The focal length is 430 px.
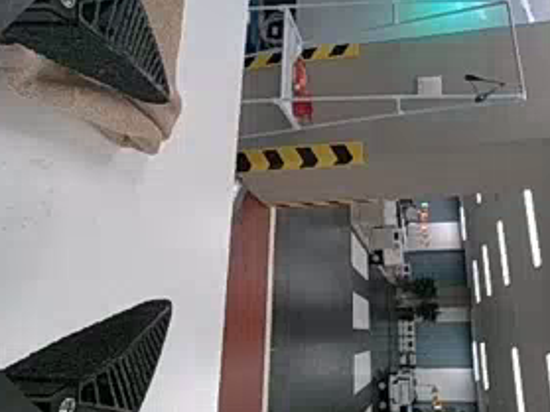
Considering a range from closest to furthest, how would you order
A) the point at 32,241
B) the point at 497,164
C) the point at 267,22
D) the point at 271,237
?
the point at 32,241 < the point at 497,164 < the point at 267,22 < the point at 271,237

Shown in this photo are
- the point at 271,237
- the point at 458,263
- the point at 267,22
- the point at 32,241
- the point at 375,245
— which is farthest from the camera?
the point at 458,263

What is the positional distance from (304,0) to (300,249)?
88.08 inches

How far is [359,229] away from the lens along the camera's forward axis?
23.667 feet

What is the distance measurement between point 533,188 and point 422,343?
1149.7 cm

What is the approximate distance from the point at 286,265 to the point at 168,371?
3.209 m

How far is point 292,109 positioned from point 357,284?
531.5 centimetres

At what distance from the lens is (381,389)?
342.50 inches

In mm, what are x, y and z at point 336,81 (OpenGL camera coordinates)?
(344, 694, -2358)

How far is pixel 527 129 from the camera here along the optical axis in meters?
1.927

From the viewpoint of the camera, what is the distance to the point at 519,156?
2.087 m

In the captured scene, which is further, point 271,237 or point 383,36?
point 271,237

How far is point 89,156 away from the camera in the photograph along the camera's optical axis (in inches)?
14.73

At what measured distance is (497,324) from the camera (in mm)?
8790

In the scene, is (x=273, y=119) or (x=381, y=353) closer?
(x=273, y=119)

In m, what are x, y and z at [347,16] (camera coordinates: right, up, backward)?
(0.422, 1.093, -2.414)

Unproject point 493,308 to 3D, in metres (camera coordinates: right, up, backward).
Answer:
(4.891, -2.311, -9.018)

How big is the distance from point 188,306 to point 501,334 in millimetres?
9631

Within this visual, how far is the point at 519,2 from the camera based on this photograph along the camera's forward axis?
7.151 feet

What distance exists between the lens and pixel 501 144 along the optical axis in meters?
1.988

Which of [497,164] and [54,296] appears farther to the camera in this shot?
[497,164]

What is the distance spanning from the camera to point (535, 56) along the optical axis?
1994 mm

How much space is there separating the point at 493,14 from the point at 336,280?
152.92 inches
